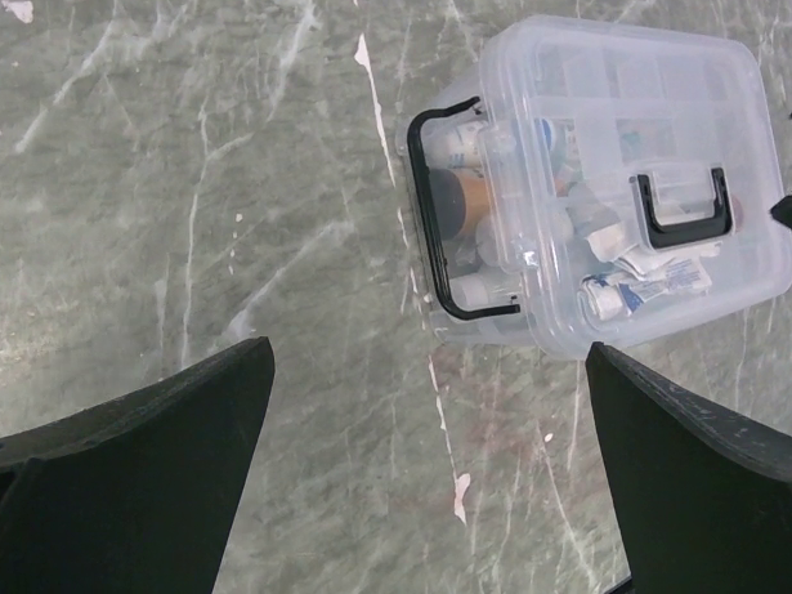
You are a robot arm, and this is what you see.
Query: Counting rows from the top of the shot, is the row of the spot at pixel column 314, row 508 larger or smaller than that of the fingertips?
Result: The row number is larger for the spot at pixel column 314, row 508.
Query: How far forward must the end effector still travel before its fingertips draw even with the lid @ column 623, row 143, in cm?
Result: Still 16.1 centimeters.
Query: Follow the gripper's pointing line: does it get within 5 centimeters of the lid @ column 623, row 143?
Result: No.
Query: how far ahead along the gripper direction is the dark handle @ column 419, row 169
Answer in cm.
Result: About 14.2 centimeters, forward only.
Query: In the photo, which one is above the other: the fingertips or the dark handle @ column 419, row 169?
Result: In the photo, the dark handle @ column 419, row 169 is above the fingertips.
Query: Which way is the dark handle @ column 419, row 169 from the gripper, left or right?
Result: The answer is left.
